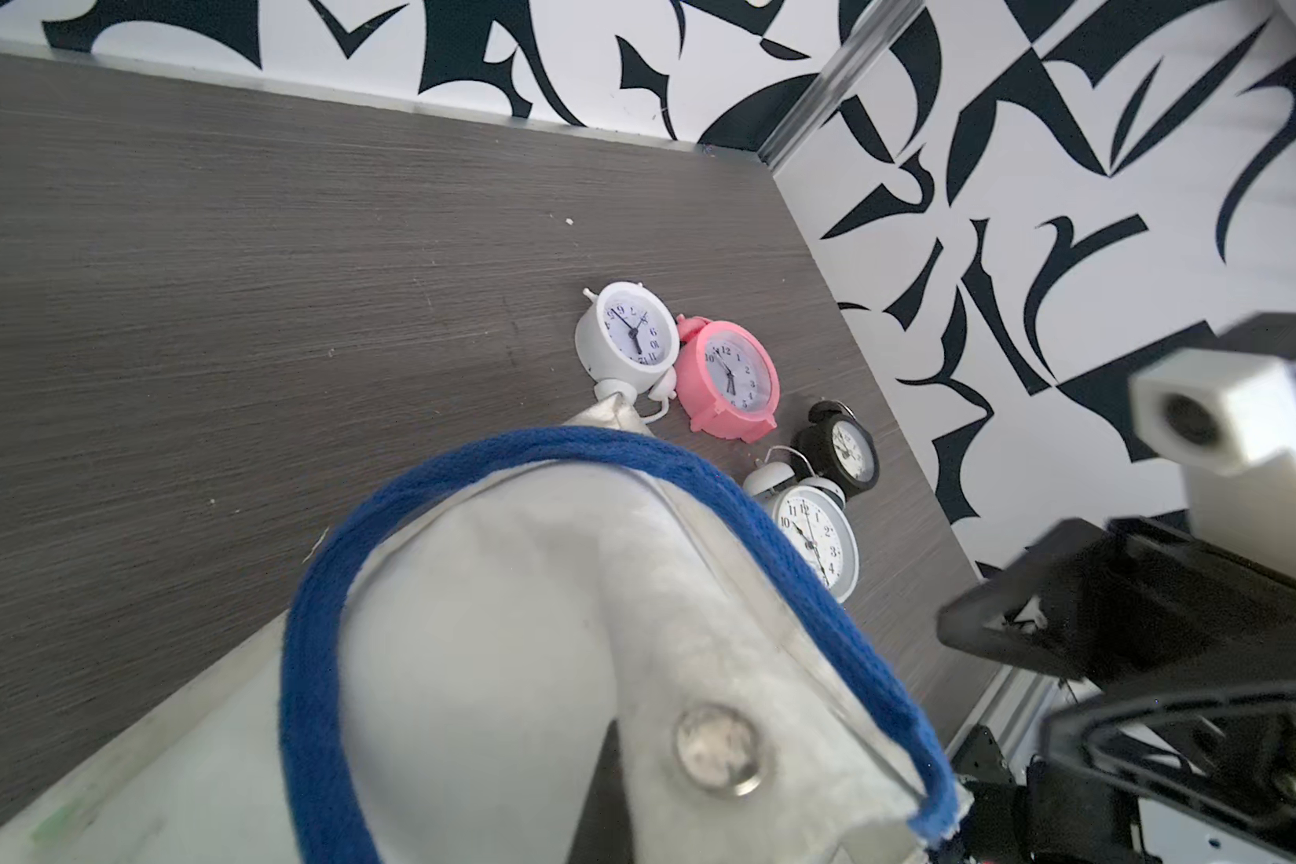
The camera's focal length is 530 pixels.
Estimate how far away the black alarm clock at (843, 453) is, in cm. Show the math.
Actual size ≈ 10.2 cm
Endpoints: (809, 411), (871, 487)
Size in the image = sqrt((871 - 809)^2 + (487 - 411)^2) = 98 px
Distance = focal length * actual size / size in the image = 530 * 10.2 / 98 = 55.2 cm
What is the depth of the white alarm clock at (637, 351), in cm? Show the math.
Actual size ≈ 9.2 cm
Endpoints: (575, 344), (677, 356)
Size in the image = sqrt((677 - 575)^2 + (356 - 344)^2) = 103 px
Distance = focal length * actual size / size in the image = 530 * 9.2 / 103 = 47.3 cm
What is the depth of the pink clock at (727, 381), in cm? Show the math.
Actual size ≈ 11.2 cm
Endpoints: (727, 438), (729, 322)
Size in the image = sqrt((729 - 727)^2 + (438 - 322)^2) = 116 px
Distance = focal length * actual size / size in the image = 530 * 11.2 / 116 = 51.2 cm
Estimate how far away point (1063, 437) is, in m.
0.635
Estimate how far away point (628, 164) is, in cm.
62.2
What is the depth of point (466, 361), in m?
0.415
